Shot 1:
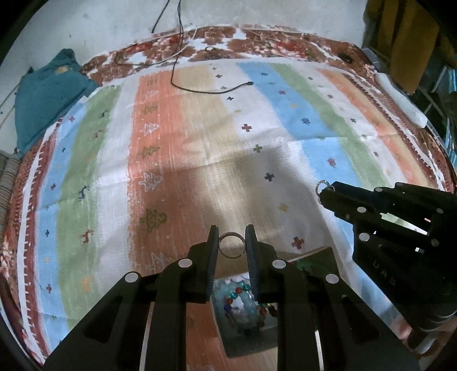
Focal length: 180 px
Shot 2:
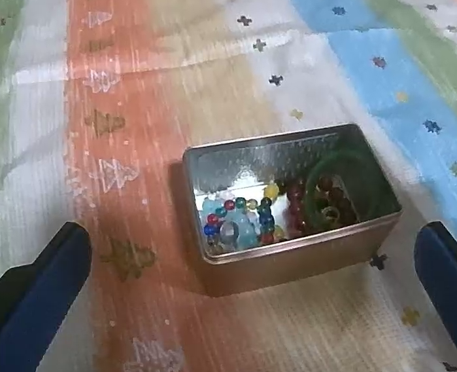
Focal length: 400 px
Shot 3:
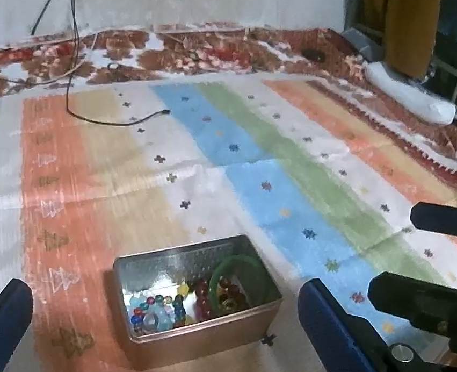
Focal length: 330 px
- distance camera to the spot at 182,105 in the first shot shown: 35.4 cm
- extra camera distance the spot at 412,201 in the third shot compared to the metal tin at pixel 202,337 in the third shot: 31.2 cm
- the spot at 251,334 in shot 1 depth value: 16.1 cm
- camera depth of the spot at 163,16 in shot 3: 104.8 cm
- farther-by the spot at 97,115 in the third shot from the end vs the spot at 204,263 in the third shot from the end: 25.5 cm
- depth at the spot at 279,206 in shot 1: 25.7 cm
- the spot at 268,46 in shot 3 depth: 114.0 cm
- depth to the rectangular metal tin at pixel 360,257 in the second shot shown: 29.8 cm
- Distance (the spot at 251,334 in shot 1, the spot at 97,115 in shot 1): 56.8 cm
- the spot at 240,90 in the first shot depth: 39.2 cm
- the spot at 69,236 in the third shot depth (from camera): 37.3 cm
